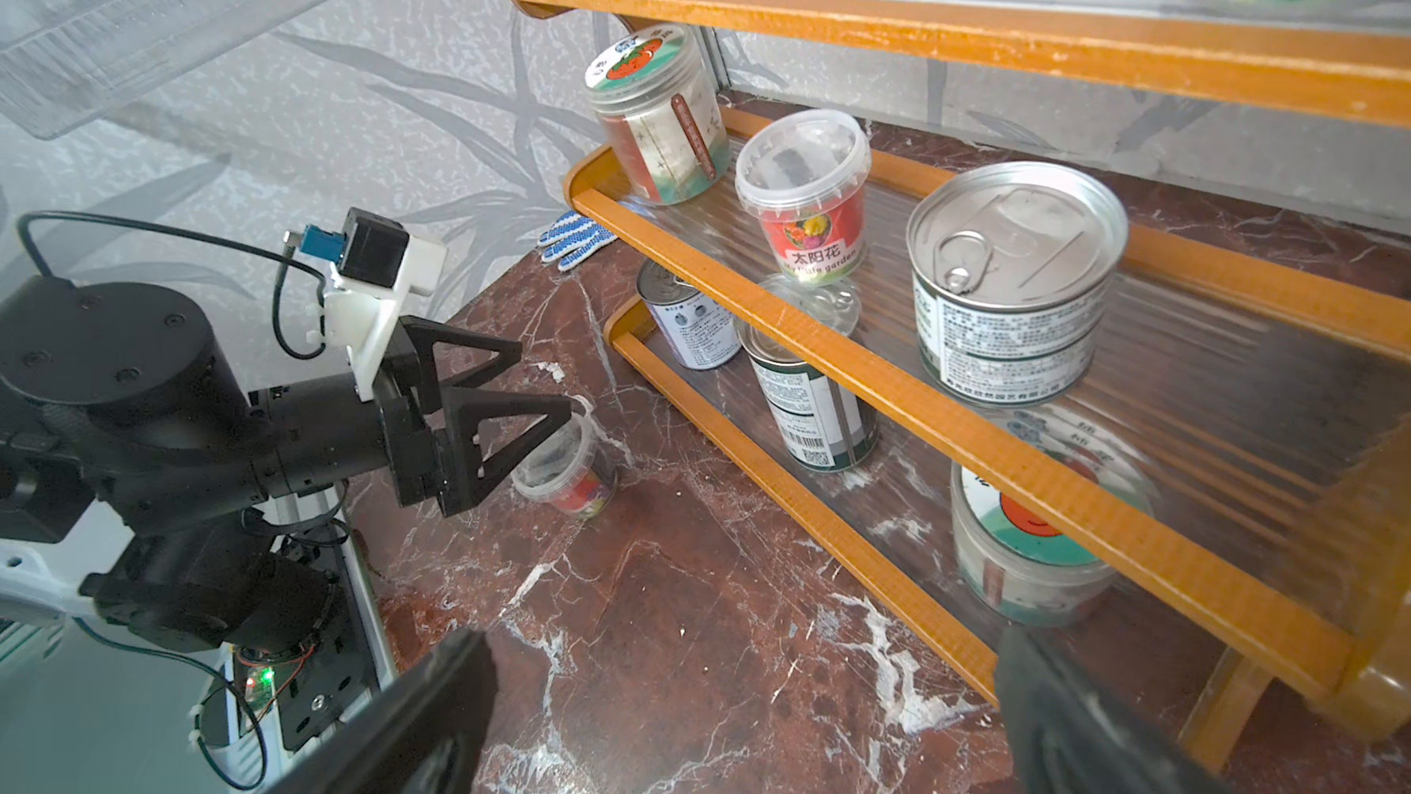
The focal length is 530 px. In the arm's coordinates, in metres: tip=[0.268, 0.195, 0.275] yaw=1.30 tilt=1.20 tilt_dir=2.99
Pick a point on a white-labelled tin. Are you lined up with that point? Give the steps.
White-labelled tin: pixel (1020, 232)
Spot straight below the gripper: (894, 788)
Gap right in the picture ~ 0.094 m
Gap up in the picture ~ 0.144 m
Picture right, in the arm's axes = (cos(yaw), sin(yaw)) = (cos(1.30), sin(1.30)) = (0.267, 0.964)
Picture up, in the arm's axes = (-sin(yaw), cos(yaw)) = (-0.964, 0.267)
Move = gap right * picture right + gap up * picture up = 0.094 * (0.267, 0.964) + 0.144 * (-0.964, 0.267) = (-0.114, 0.129) m
Target = tip + move = (0.268, 0.195) + (-0.114, 0.129) = (0.154, 0.324) m
Distance to move = sqrt((-0.114)**2 + 0.129**2) = 0.172 m
Lined up (within 0.02 m)? 0.172 >= 0.02, so no
